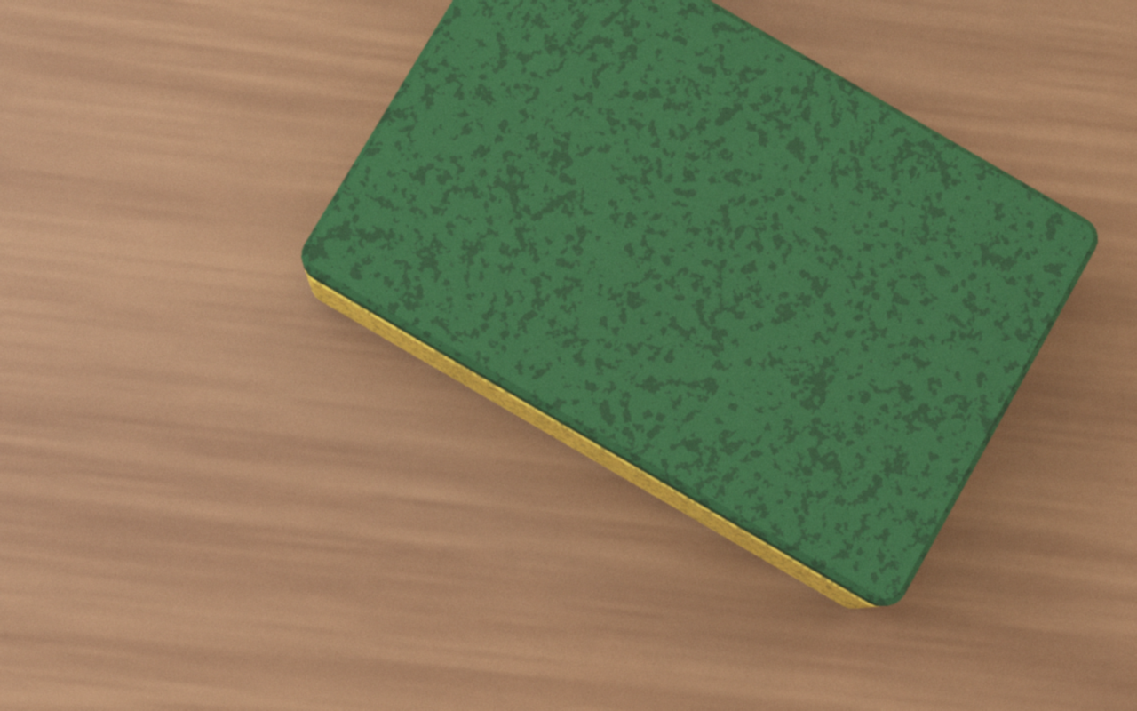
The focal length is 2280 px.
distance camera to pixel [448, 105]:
0.331 metres
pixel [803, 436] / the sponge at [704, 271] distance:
0.028 metres
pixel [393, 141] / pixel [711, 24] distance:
0.050 metres
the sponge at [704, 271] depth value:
0.330 metres
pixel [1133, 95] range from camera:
0.367 metres
